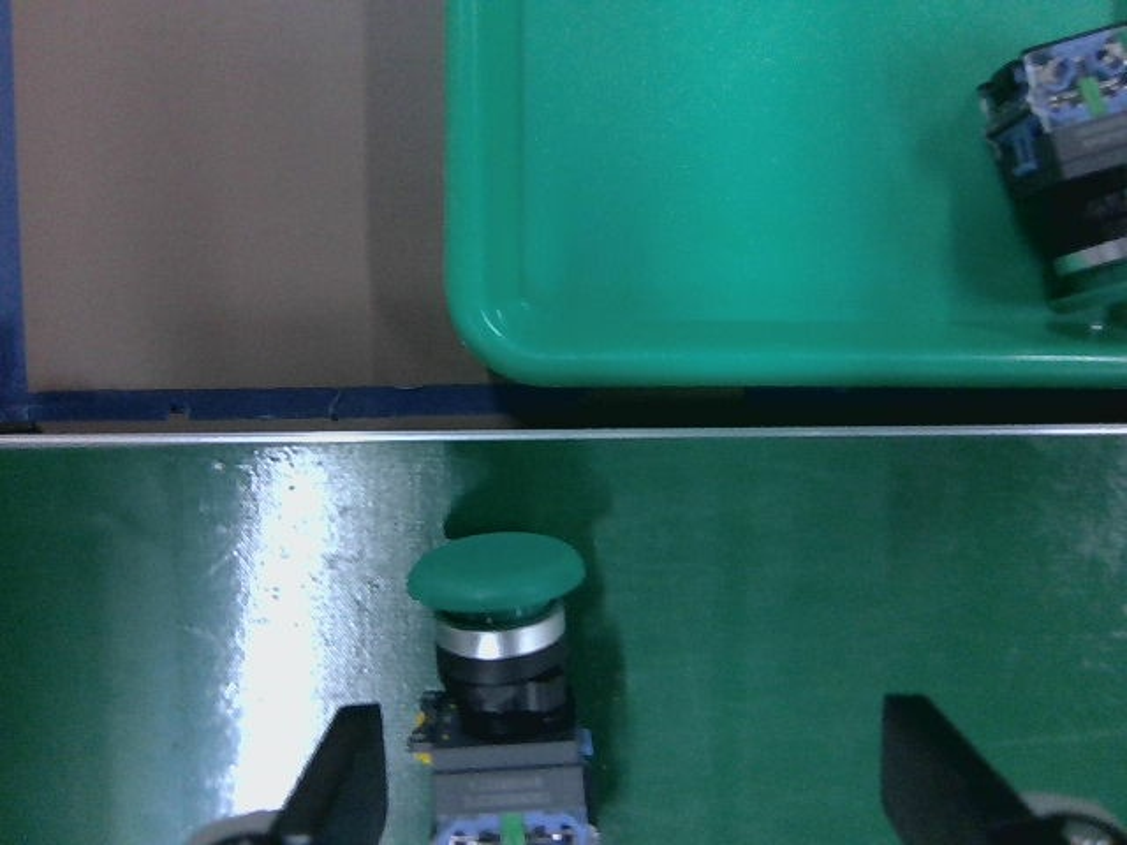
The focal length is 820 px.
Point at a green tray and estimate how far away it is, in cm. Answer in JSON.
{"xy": [707, 192], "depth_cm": 26.0}
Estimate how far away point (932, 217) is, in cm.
26.2
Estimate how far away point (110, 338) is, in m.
0.26
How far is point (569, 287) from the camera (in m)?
0.26
